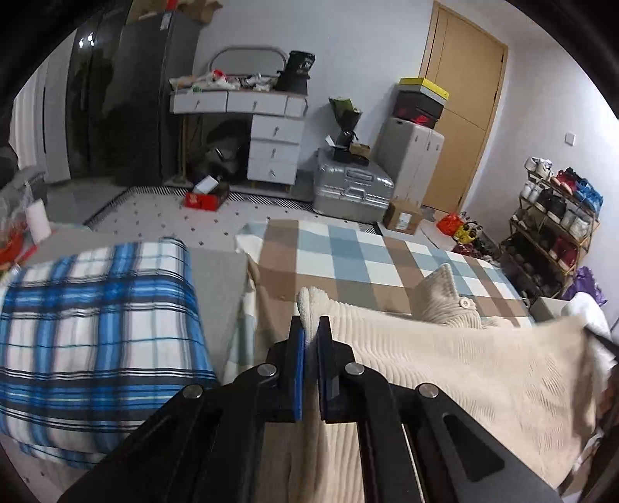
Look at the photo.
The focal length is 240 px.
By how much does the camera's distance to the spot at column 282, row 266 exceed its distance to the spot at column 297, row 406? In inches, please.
10.5 inches
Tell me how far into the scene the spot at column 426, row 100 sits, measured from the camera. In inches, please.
43.2 inches
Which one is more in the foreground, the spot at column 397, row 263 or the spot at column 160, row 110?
the spot at column 397, row 263
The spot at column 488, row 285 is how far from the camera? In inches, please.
16.8 inches
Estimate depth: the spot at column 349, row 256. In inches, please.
15.7 inches
